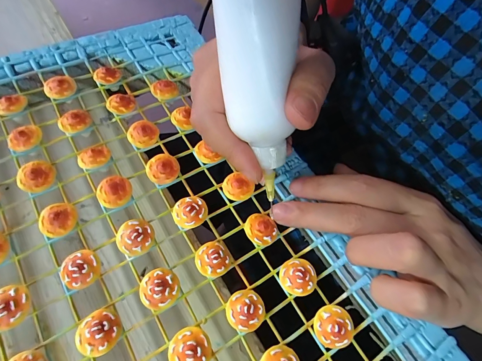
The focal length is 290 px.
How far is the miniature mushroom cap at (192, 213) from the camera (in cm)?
17.4
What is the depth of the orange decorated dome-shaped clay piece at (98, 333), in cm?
14.1
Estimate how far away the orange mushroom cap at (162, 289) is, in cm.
15.1
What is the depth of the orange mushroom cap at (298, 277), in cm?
16.2
